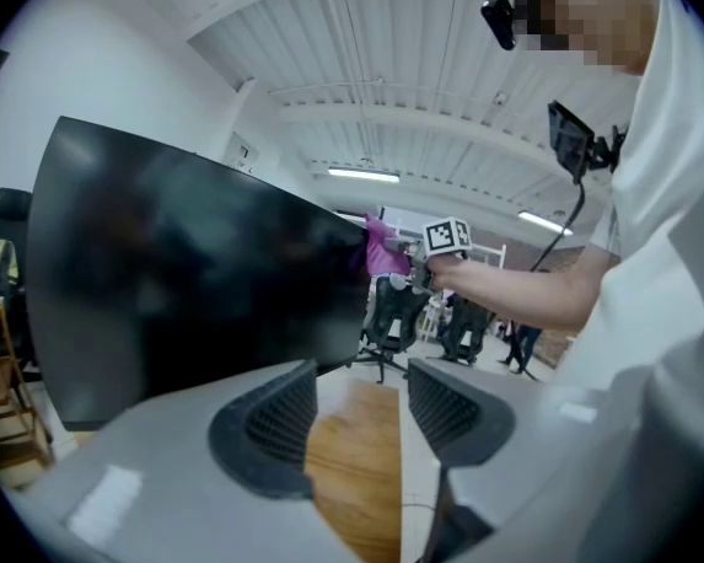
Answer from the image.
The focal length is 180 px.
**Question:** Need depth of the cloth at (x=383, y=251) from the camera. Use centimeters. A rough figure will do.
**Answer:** 44

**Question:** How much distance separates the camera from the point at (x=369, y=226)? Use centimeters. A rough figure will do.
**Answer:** 42

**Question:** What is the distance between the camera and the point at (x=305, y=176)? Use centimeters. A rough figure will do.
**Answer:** 318

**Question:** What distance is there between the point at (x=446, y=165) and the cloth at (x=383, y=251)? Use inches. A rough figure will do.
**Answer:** 112

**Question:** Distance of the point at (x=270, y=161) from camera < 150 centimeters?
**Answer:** no

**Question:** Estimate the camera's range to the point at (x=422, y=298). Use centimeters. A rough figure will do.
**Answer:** 142

